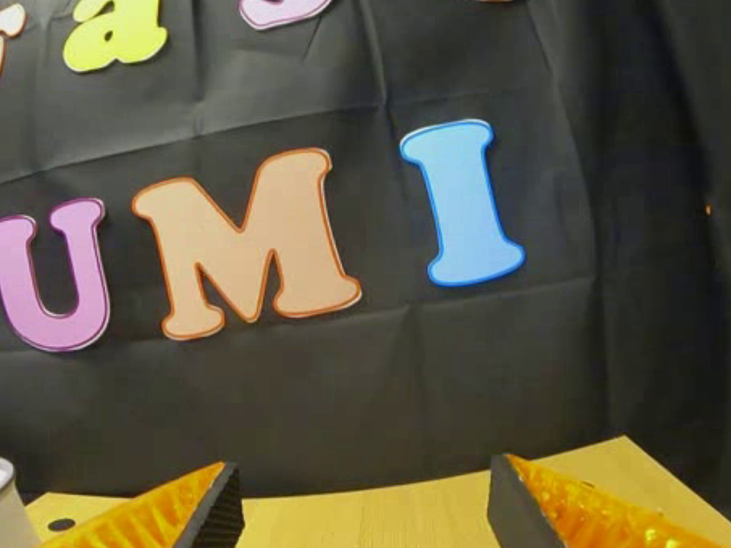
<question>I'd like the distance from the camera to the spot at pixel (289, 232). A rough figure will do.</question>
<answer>30 inches</answer>
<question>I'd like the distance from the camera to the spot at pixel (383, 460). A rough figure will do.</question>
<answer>30 inches</answer>
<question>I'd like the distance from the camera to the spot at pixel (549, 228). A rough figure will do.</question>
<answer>30 inches</answer>
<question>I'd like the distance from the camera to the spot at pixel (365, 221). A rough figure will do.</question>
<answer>30 inches</answer>
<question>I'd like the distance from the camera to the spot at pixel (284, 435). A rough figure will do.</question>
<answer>30 inches</answer>
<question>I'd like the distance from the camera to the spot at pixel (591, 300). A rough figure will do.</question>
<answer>29 inches</answer>
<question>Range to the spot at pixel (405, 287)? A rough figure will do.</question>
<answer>29 inches</answer>
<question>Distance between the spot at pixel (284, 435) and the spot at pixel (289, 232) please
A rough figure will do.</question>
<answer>13 inches</answer>
